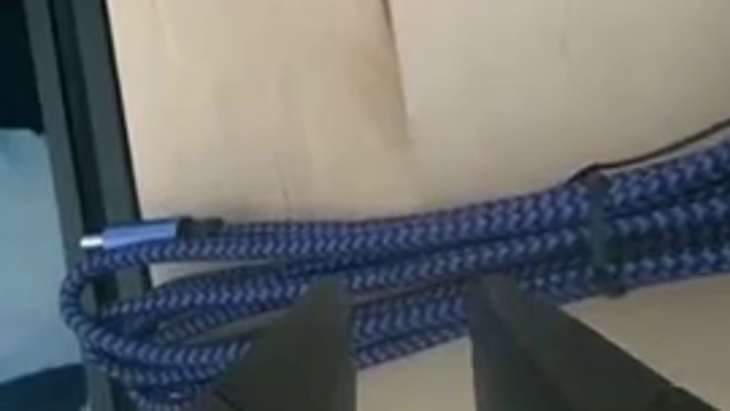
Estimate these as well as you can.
The distance from the camera to the point at (652,315) comes out to 12.2 cm.
The point at (68,255) sits 17.0 cm from the camera.
The distance from the camera to the point at (152,63) is 15.6 cm.
In this image, the depth of the point at (542,244) is roughly 12.0 cm.
When the point at (582,182) and the point at (209,374) are compared by distance to the camera, the closer is the point at (582,182).
Relative to the camera, the point at (269,60) sits at a depth of 14.5 cm.
